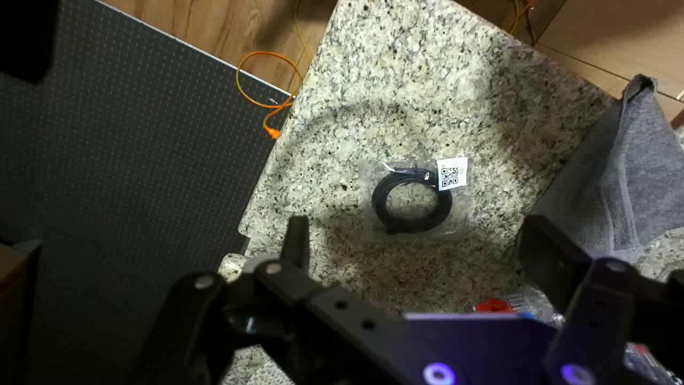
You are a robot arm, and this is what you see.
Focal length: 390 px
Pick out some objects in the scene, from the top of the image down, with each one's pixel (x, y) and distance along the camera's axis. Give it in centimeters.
1. gray cloth: [622, 188]; 61.8 cm
2. clear plastic bag: [412, 200]; 67.8 cm
3. black coiled cable: [393, 225]; 68.5 cm

